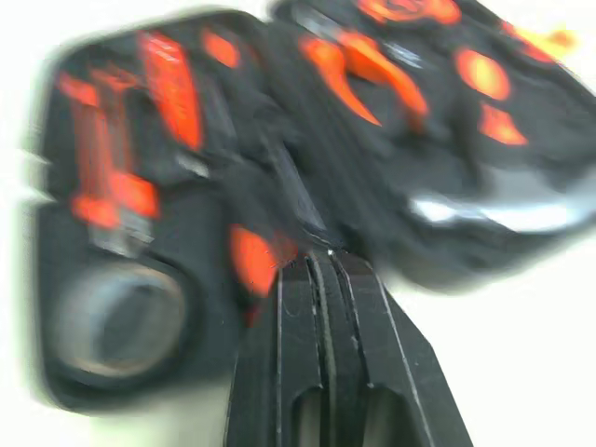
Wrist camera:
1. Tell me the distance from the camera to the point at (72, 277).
The point at (72, 277) lies at roughly 6.2 in from the camera.
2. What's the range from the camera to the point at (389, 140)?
Looking through the camera, the point at (389, 140) is about 7.7 in away.
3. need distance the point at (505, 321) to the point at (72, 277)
Between the point at (505, 321) and the point at (72, 277), the distance is 7.6 in.
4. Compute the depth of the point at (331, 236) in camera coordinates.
Along the camera's viewing axis, the point at (331, 236) is 6.7 in out.
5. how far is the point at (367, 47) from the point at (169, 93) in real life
The distance from the point at (169, 93) to the point at (367, 47) is 4.9 in.
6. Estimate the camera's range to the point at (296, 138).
In this image, the depth of the point at (296, 138) is roughly 7.7 in.
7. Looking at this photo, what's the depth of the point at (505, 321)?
Measured from the camera, the point at (505, 321) is 6.4 in away.
